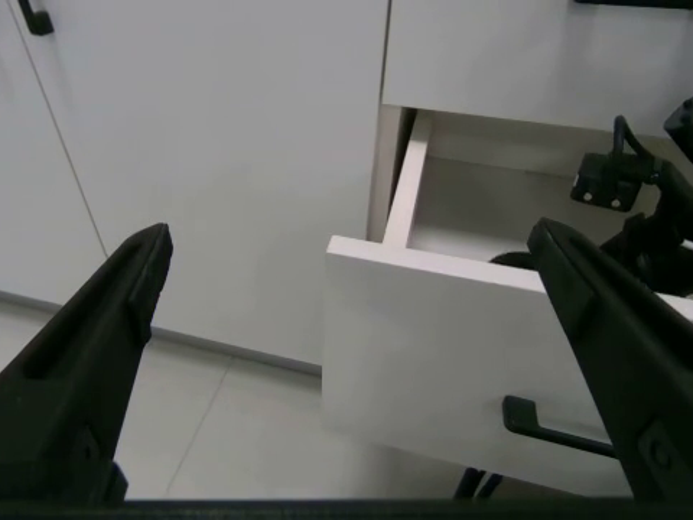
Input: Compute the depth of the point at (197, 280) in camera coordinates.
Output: around 636mm
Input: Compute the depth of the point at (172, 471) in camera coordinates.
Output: around 651mm
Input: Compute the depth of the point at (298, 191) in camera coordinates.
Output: around 513mm
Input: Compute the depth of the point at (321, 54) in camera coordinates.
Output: around 419mm
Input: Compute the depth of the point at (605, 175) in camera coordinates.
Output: around 347mm
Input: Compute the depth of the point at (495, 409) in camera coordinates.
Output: around 348mm
